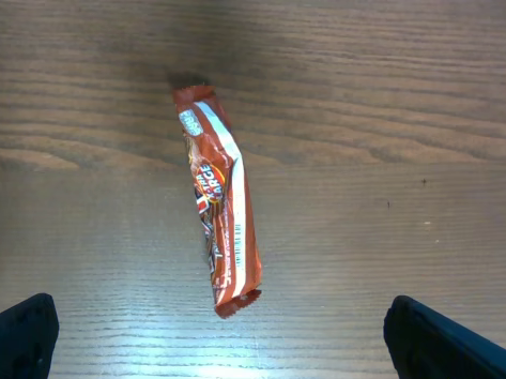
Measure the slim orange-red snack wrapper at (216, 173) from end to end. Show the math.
Physical size ≈ 16.9 cm
Edge pixels: (199, 84), (243, 306)
Size in the image = √((243 - 199)² + (306 - 84)²) = 226 px
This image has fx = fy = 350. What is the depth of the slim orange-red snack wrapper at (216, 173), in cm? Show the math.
Distance = focal length · physical size / size in the image = 350 · 16.9 / 226 = 26.2 cm
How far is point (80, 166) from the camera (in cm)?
27.4
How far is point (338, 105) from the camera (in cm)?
29.6
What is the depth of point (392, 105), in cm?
30.0
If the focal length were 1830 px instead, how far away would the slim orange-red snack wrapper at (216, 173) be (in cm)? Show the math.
Distance = focal length · physical size / size in the image = 1830 · 16.9 / 226 = 136.8 cm
